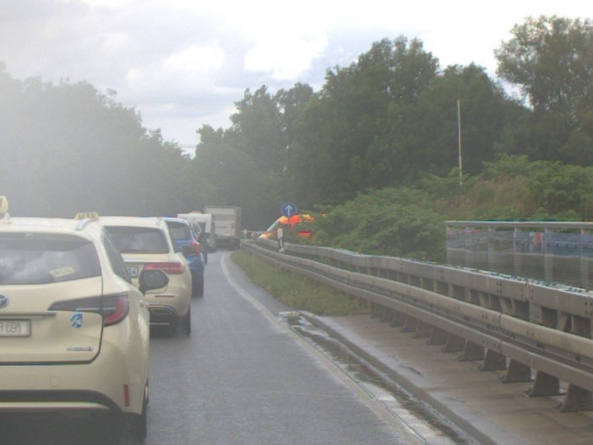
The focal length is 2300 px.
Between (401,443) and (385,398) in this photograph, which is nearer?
(401,443)

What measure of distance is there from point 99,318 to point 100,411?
54cm

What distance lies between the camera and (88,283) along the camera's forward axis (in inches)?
536

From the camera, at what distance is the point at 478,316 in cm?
1971

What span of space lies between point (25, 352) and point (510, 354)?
7427mm

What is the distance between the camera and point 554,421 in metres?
15.5

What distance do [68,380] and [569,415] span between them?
4078 millimetres

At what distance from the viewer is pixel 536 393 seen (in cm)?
1781

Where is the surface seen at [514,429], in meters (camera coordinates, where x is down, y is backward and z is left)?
(1.34, -15.01, -1.42)

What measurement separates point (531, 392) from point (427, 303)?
21.2ft

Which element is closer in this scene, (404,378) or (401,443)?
(401,443)

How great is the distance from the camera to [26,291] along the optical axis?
44.1 ft

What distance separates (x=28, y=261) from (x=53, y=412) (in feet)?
3.17

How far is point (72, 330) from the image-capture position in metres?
13.4

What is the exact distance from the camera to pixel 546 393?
17.7m

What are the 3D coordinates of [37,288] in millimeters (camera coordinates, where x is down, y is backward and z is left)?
(387, -13476, 1527)

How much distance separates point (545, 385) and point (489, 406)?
166 centimetres

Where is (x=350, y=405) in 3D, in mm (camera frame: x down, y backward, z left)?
(1384, -17507, -407)

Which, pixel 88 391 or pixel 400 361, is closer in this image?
pixel 88 391

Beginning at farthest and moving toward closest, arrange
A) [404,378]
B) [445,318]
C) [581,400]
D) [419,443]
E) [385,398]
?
[445,318]
[404,378]
[385,398]
[581,400]
[419,443]

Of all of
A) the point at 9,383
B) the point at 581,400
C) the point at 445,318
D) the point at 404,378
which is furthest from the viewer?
the point at 445,318

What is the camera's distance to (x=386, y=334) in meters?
26.8

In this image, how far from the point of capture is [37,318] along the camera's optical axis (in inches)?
528
